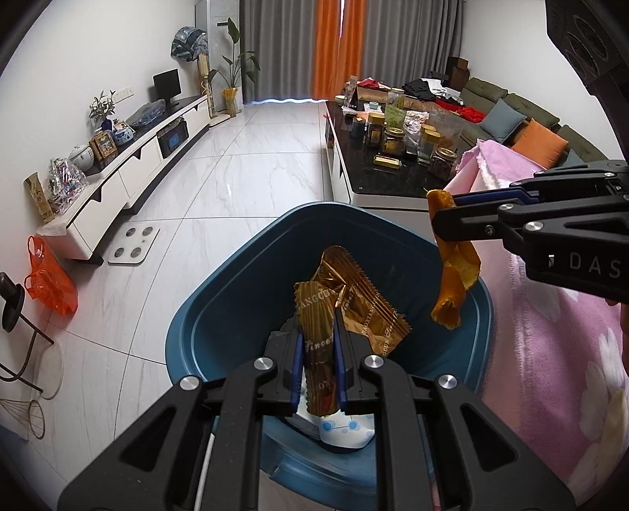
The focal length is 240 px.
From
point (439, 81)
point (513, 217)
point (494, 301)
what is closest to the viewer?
point (513, 217)

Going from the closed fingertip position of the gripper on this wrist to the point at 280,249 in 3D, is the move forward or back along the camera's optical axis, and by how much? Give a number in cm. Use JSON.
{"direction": "forward", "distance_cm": 6.5}

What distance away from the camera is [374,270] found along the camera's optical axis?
22.1 centimetres

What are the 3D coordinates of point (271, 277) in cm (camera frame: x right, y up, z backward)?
(-3.6, -1.9, -19.7)

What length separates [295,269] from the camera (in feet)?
0.713

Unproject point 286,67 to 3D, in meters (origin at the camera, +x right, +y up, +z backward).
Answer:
(-0.375, 2.496, -2.505)

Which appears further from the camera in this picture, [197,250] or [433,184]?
[197,250]

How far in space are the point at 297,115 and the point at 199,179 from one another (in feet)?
5.089

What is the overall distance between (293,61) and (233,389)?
3534 millimetres

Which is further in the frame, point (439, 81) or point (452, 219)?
point (439, 81)

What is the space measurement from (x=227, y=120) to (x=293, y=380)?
2979 millimetres

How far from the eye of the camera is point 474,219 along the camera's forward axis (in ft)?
0.312

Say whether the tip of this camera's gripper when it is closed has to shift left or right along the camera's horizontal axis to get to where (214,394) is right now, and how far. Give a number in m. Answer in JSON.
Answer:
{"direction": "left", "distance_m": 0.033}

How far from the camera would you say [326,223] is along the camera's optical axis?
209 mm

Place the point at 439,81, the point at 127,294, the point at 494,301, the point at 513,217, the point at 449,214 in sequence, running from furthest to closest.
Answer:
the point at 439,81, the point at 127,294, the point at 494,301, the point at 449,214, the point at 513,217

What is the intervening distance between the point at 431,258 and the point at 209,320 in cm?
17.7

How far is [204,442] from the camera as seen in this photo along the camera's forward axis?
0.050 m

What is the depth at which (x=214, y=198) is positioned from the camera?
4.300 ft

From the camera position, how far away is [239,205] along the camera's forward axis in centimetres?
126.6

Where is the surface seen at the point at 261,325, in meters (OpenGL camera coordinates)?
(-0.047, -0.063, -0.202)

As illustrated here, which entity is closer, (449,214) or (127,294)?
(449,214)

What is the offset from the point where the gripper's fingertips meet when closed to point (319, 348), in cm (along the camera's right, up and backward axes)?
(0.2, -0.8, 2.7)

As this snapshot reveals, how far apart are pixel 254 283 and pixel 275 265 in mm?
24

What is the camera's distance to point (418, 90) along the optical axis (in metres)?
1.935

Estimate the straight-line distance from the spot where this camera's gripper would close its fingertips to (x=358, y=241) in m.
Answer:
0.103

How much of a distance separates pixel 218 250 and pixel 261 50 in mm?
2971

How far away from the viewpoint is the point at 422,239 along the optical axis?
0.596 ft
